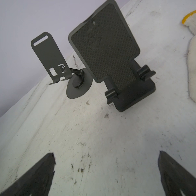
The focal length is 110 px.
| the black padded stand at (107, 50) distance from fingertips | 0.11 m |
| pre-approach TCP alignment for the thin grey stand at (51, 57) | 0.10 m to the left and 0.05 m up |
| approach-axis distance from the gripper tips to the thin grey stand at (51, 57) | 0.16 m |
